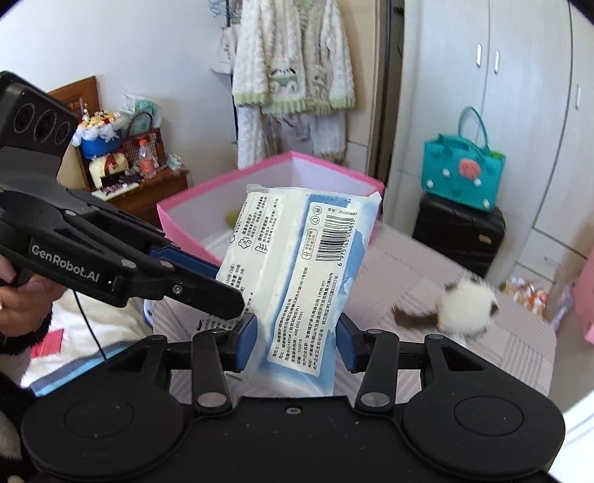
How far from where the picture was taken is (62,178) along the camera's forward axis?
35.45 inches

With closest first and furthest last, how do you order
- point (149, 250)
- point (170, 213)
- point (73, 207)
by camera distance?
point (73, 207), point (149, 250), point (170, 213)

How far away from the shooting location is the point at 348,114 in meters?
1.269

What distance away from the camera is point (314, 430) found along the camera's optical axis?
1.90 inches

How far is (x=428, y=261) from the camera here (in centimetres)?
44.1

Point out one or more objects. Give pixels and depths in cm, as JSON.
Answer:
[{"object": "black suitcase", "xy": [460, 233], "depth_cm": 87.4}, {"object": "striped table", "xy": [512, 352], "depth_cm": 28.7}, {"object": "teal bag", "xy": [462, 178], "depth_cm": 81.5}, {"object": "pink box", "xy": [334, 172], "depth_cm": 47.1}, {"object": "white-and-brown plush", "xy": [463, 306], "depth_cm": 29.6}, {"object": "wooden cabinet", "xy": [148, 193], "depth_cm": 107.3}]

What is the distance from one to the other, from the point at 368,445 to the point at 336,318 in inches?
3.84

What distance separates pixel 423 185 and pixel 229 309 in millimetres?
998

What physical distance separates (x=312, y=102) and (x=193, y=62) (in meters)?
0.770

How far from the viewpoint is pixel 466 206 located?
0.869 m

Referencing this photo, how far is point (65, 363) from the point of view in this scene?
470 mm

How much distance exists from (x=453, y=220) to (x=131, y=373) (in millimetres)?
1034

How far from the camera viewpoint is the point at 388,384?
6.2cm

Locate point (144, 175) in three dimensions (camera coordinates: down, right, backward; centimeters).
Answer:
(-36.7, -66.4, -107.7)

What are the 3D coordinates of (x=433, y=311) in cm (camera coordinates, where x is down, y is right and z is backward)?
(7.7, 20.3, -35.7)

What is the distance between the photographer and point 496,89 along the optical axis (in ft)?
2.205

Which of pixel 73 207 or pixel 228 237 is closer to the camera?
pixel 73 207

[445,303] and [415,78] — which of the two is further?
[415,78]
